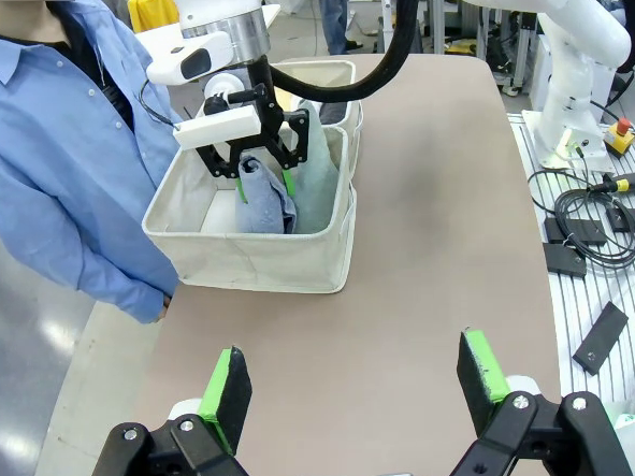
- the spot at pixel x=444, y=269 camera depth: 570 mm
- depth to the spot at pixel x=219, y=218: 685 mm
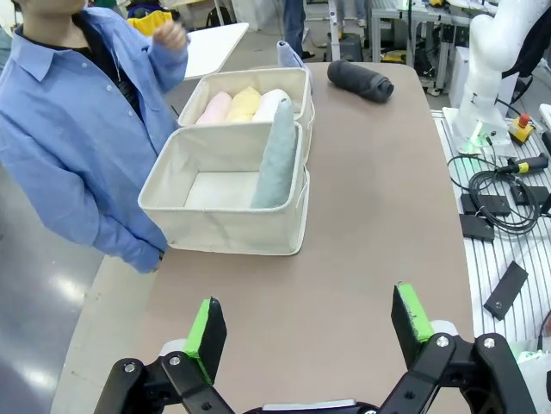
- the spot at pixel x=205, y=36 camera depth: 1443 mm
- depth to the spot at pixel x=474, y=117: 785 mm
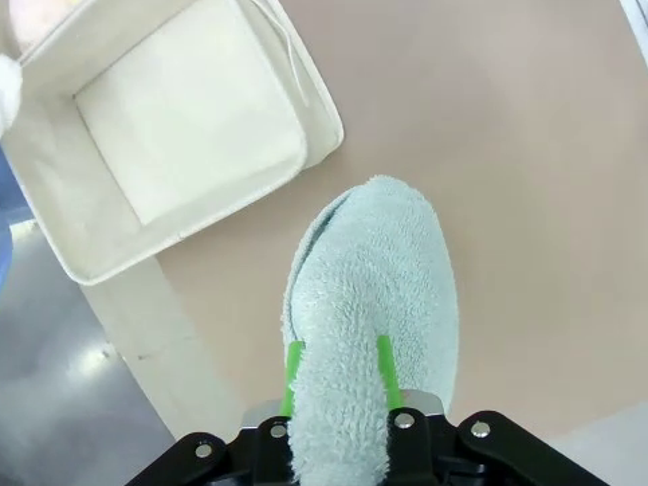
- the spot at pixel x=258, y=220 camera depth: 527 mm
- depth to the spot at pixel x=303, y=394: 114 mm
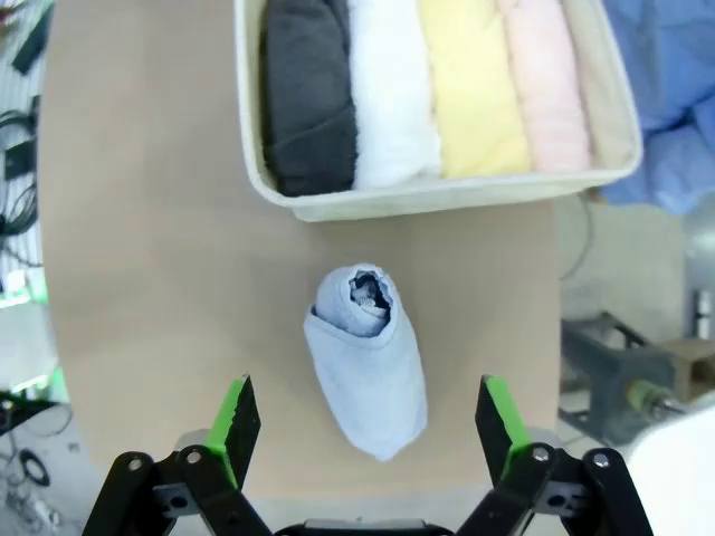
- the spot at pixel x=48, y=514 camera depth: 1467 mm
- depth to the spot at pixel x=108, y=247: 395 mm
